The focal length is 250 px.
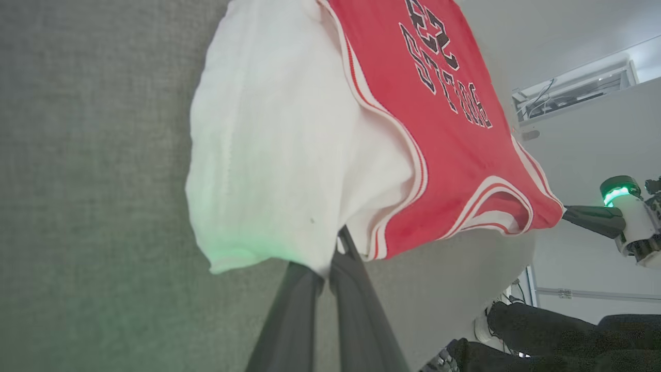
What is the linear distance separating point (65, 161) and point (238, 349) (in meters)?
0.12

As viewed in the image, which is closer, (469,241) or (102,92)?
(102,92)

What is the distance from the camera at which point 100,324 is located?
0.319 ft

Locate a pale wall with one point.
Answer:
[583, 144]

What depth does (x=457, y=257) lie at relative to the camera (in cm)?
30.6

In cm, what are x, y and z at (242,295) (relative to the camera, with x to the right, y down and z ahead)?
(-4.7, 5.3, 13.4)

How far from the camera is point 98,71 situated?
10.6cm

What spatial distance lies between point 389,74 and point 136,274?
20.2 cm

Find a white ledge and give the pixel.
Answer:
(594,77)

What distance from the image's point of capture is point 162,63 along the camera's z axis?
12.3 cm

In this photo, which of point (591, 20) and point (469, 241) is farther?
point (591, 20)

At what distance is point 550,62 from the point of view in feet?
2.87

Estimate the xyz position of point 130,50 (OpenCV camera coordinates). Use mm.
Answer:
(-94, -69, 115)

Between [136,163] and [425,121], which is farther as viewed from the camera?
[425,121]

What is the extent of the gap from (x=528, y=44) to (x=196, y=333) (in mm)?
1100

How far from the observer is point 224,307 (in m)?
0.13

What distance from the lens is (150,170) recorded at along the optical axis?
0.11 meters

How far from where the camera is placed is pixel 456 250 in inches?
12.00

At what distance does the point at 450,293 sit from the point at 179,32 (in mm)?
336
